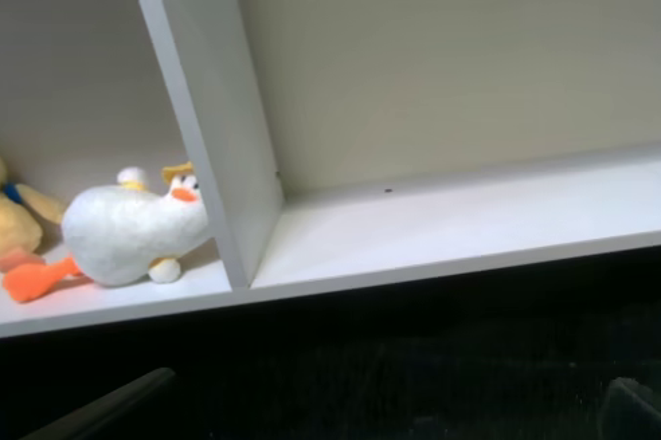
(1) Which way, left or right, would the white duck located at (130,228) travel in the picture if someone kicked it straight at the yellow duck located at (2,228)?
Solution: left
(2) Imagine wiping the image blank with a sideways stroke beginning at the left border. Does the white duck located at (130,228) vanish ahead of the centre point?
Solution: yes
(3) After a pan to centre the yellow duck located at (2,228) that goes twice as far as needed, on which side of centre does the yellow duck located at (2,228) end up, left or right?
Solution: right
